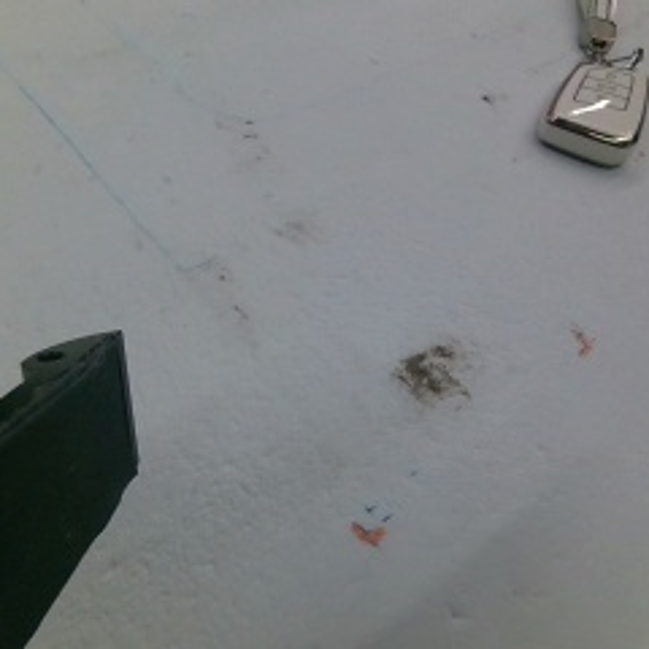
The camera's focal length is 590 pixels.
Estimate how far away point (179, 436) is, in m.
0.164
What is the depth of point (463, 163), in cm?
24.9
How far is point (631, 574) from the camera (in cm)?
15.6
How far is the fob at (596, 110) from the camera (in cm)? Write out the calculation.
True size: about 3.7 cm
Edge pixels: (559, 95), (639, 127)
Apparent size = sqrt((639 - 559)^2 + (127 - 95)^2) = 86 px
Distance = focal length * true size / apparent size = 590 * 3.7 / 86 = 25.4 cm
